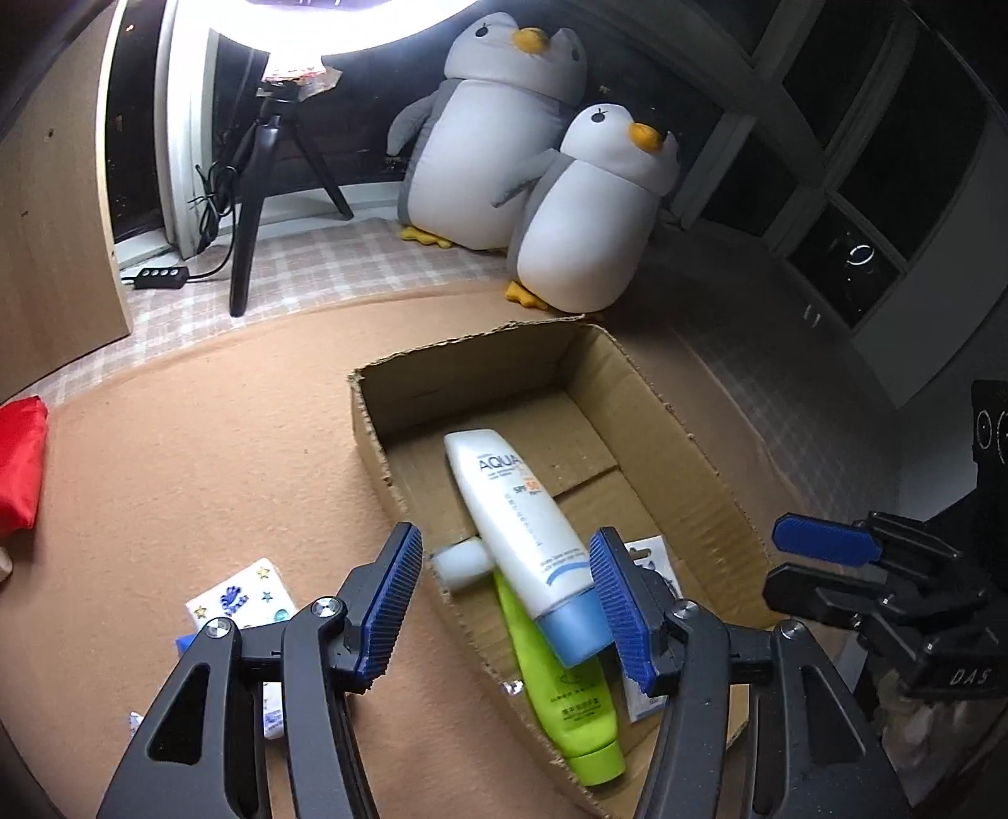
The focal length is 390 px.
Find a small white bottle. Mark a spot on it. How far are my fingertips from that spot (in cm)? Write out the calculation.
Where the fingertips would meet: pixel (505, 530), depth ≈ 13.1 cm
Small white bottle: pixel (463, 560), depth ≈ 19.3 cm
Forward = object depth − fingertip depth = 19.3 − 13.1 = 6.2 cm
Right of the fingertips ≈ -2.2 cm
Down from the fingertips ≈ 3.3 cm
Distance = √(forward² + right² + down²) = √(6.2² + (-2.2)² + 3.3²) = 7.4 cm
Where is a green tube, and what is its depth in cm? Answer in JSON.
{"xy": [567, 687], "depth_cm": 16.0}
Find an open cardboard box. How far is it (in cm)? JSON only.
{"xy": [655, 403], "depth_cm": 23.7}
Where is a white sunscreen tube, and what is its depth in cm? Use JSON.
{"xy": [517, 523], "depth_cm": 18.6}
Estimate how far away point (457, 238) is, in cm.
37.0
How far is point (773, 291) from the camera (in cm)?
73.8
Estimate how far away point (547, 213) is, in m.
0.28
